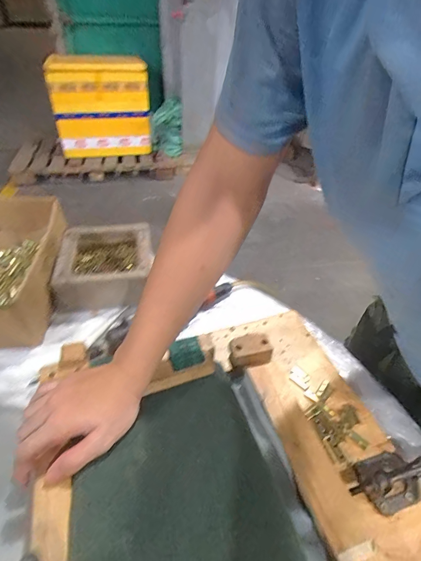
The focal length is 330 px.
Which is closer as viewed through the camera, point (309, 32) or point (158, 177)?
point (309, 32)

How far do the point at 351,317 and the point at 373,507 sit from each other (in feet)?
4.690

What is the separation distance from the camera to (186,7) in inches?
79.67

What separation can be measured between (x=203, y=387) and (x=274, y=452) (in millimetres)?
114

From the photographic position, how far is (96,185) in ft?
8.399

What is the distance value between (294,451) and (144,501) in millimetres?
175

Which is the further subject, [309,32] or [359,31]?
[309,32]

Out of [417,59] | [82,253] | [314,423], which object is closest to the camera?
[417,59]

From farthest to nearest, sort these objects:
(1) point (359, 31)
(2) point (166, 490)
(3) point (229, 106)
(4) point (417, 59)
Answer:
(2) point (166, 490) → (3) point (229, 106) → (1) point (359, 31) → (4) point (417, 59)

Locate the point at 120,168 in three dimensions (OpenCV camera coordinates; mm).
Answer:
(-742, -926, 2731)

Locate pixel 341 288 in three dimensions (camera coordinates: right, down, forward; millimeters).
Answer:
(705, 43, 1769)

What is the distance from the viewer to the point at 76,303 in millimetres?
571

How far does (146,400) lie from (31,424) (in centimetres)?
12.7

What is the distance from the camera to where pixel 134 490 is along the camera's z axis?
1.081 feet

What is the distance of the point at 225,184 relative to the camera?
34.0 centimetres

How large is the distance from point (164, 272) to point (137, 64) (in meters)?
2.674

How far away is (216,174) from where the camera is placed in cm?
34.0

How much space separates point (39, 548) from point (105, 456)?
0.090 meters

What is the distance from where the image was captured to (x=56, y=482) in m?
0.344

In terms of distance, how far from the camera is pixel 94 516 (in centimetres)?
31.2

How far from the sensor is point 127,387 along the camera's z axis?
1.217ft

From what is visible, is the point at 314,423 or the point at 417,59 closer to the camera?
the point at 417,59

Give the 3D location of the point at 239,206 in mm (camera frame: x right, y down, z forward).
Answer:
(31, -79, 348)
